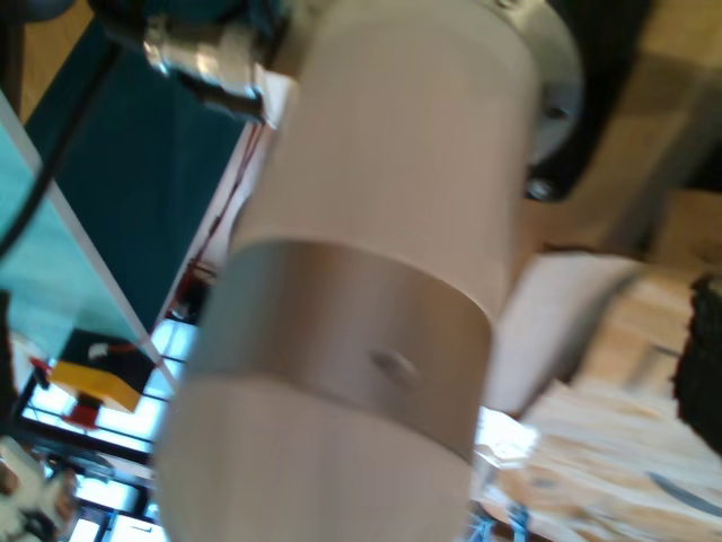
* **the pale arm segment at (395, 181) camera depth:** 19.2 cm.
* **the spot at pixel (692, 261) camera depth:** 20.4 cm.
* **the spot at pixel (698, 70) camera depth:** 25.6 cm.
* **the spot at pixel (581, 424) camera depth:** 38.7 cm.
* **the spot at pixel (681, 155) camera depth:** 29.2 cm.
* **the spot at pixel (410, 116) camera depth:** 20.2 cm.
